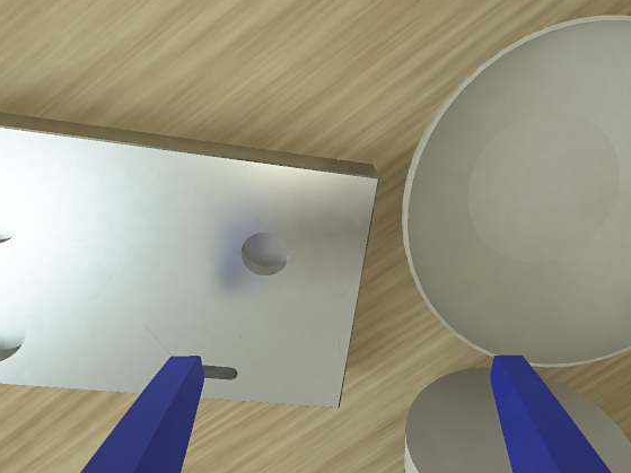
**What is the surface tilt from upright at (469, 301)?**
Around 49°.

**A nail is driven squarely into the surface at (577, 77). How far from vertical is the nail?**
Around 29°.

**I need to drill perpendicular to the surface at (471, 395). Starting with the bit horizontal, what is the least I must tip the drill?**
Around 0°.

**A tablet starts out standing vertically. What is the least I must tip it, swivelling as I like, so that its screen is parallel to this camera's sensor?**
Around 69°.

